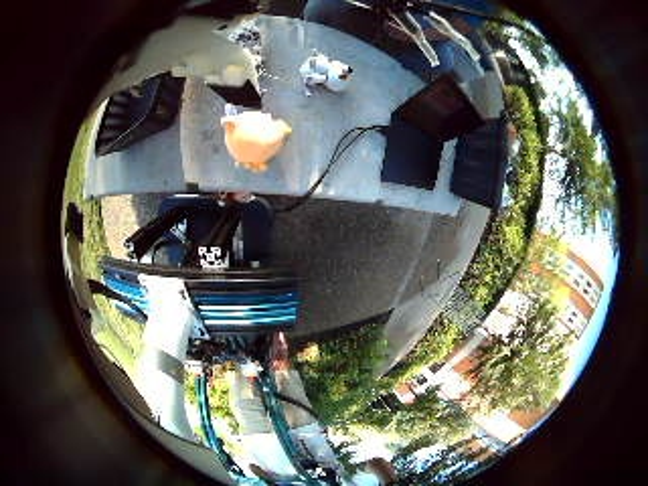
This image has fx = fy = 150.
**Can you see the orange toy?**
Yes.

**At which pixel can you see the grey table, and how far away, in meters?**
[304, 173], 0.42 m

